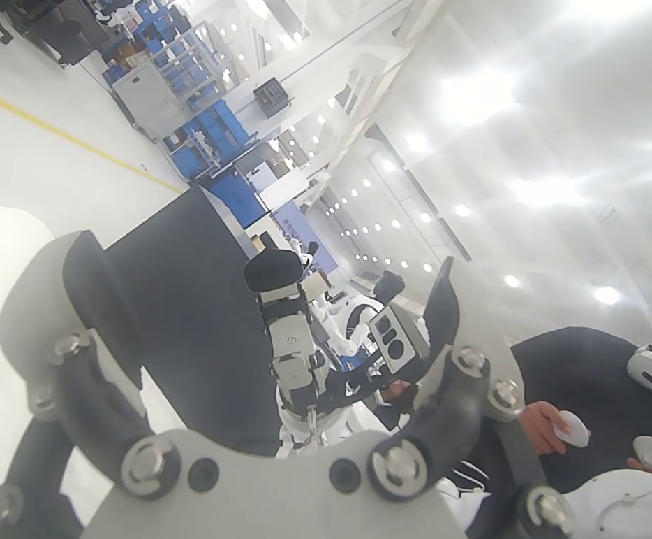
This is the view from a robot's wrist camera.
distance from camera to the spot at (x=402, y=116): 18.9ft
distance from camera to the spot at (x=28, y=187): 5.3ft
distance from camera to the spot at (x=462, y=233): 20.8ft
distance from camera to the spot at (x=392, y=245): 24.1ft
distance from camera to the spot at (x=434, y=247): 22.9ft
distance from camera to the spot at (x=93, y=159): 8.7ft
